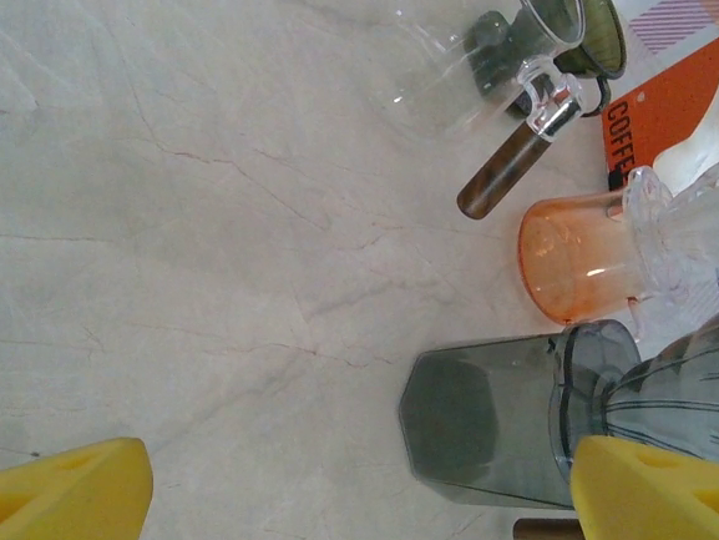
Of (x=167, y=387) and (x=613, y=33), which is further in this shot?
(x=613, y=33)

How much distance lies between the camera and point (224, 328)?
22.0 centimetres

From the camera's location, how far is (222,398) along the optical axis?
0.21 m

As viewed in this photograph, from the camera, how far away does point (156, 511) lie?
18.5 cm

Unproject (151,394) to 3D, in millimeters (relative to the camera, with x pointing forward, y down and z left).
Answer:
(194, 50, 83)

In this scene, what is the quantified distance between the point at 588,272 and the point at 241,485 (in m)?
0.27

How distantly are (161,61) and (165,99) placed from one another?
0.02 m

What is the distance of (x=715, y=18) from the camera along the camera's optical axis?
685mm

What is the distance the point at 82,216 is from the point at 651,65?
2.670ft

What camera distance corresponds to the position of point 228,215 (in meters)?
0.23

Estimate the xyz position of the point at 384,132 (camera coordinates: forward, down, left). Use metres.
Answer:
(0.318, -0.088, -0.016)

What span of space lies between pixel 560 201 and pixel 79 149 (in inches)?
12.54

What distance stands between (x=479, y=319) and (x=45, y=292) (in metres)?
0.26

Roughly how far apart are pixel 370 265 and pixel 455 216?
9.3 cm

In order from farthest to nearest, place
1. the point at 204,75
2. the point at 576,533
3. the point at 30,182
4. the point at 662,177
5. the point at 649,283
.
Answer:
1. the point at 662,177
2. the point at 649,283
3. the point at 576,533
4. the point at 204,75
5. the point at 30,182

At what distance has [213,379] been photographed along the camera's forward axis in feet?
0.69

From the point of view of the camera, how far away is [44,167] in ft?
0.62

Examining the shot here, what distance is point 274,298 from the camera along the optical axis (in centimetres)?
24.0

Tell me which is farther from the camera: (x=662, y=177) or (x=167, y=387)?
(x=662, y=177)

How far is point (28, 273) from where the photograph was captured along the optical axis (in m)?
0.18

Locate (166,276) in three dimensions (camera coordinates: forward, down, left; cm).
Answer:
(20.8, 0.3, 8.3)

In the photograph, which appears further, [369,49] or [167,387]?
[369,49]

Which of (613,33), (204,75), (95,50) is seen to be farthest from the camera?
(613,33)
